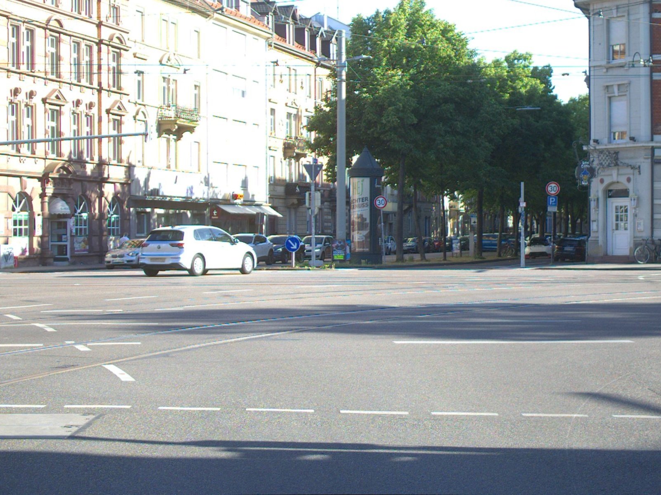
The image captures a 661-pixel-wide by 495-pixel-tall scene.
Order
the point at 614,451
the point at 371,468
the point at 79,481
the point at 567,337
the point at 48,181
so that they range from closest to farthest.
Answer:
1. the point at 79,481
2. the point at 371,468
3. the point at 614,451
4. the point at 567,337
5. the point at 48,181

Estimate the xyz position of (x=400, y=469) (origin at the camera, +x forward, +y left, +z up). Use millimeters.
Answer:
(8560, -424, -1335)

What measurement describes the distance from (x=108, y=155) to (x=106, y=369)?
60551 millimetres

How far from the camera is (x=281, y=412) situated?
10.8 metres

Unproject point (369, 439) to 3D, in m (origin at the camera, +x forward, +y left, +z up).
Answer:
(9.64, -0.26, -1.30)

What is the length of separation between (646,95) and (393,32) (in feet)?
49.0

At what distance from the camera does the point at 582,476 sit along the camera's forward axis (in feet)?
27.6

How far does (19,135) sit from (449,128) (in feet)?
66.5

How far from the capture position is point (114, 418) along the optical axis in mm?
10330

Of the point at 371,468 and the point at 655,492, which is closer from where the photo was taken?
the point at 655,492

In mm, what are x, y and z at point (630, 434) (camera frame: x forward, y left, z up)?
(10061, -2136, -1322)

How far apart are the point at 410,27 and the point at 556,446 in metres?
59.9

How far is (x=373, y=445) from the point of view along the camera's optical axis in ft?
30.7

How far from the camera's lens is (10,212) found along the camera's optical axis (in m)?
63.3

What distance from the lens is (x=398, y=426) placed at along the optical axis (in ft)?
33.7

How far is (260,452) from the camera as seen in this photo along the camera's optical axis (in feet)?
30.0

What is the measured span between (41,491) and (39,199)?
6052 cm

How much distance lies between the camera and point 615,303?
24.4m

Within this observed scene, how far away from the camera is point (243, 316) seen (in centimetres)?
2114

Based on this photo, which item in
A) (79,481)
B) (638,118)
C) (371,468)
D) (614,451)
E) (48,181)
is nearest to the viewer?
(79,481)

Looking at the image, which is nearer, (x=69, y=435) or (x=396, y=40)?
(x=69, y=435)

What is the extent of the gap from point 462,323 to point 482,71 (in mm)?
50029

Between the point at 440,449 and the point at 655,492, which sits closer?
the point at 655,492
